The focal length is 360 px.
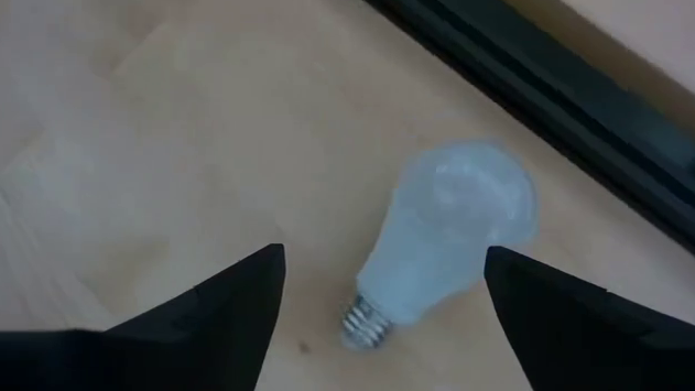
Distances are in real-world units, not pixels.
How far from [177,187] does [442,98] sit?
5.80 inches

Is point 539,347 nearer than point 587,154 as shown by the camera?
Yes

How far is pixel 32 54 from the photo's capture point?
0.199 metres

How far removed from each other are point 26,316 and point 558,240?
0.876ft

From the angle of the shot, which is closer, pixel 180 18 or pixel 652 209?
pixel 652 209

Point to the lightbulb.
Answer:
(448, 241)

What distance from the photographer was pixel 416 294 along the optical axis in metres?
0.160

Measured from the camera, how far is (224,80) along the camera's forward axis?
0.642ft

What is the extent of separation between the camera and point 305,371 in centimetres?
16.9

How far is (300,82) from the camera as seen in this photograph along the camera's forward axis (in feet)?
0.641

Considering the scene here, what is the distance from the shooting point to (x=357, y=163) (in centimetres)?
18.7

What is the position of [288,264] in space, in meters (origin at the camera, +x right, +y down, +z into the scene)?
(-0.030, 0.035, 0.178)

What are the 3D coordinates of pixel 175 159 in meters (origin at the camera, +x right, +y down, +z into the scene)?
(-0.091, -0.019, 0.188)

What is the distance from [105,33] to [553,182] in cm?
25.9

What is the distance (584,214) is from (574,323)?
0.439 feet

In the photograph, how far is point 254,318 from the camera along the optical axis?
0.082 metres

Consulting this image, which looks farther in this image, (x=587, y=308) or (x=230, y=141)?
(x=230, y=141)

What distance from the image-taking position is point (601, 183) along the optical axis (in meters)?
0.183
